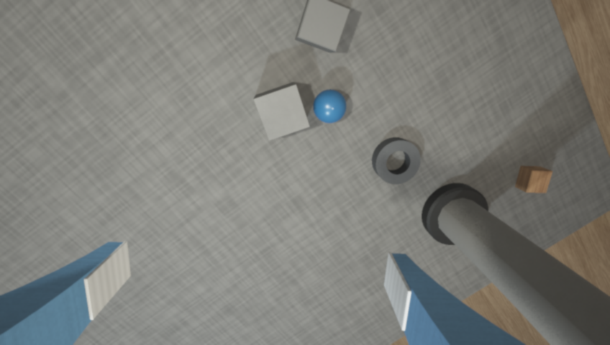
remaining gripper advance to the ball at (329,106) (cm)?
29.3 centimetres
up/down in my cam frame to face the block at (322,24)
Up
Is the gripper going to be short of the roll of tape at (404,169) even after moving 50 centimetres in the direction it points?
Nope
